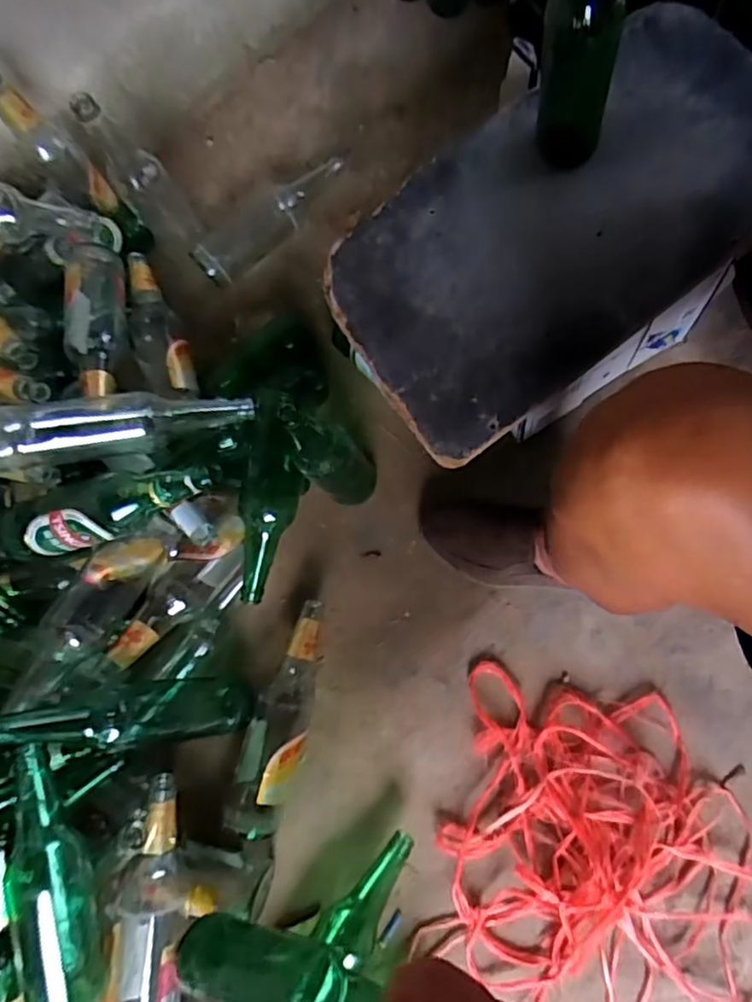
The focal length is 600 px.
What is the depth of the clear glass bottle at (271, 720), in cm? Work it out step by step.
Edges: (319, 602), (241, 838)
Physical size ≈ 29.4 cm
Size in pixels = √((319 - 241)² + (838 - 602)²) = 249 px
Distance from the camera = focal length × physical size / size in pixels = 600 × 29.4 / 249 = 70.8 cm
